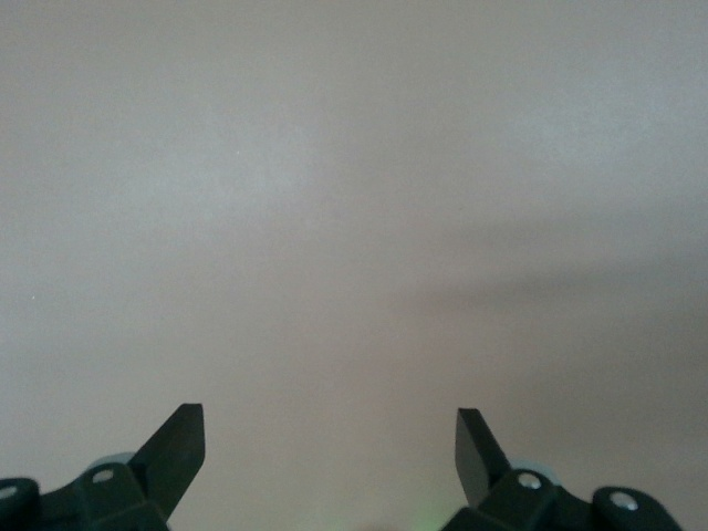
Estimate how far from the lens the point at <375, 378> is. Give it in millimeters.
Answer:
approx. 647 millimeters
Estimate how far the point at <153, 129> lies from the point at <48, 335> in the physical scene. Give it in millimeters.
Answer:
approx. 356 millimeters
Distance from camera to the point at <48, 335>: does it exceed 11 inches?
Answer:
yes
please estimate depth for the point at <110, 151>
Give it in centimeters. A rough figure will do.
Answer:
approx. 60 centimeters
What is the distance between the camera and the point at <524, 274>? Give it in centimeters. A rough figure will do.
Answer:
approx. 62 centimeters
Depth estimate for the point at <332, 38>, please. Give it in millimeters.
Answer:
approx. 572 millimeters
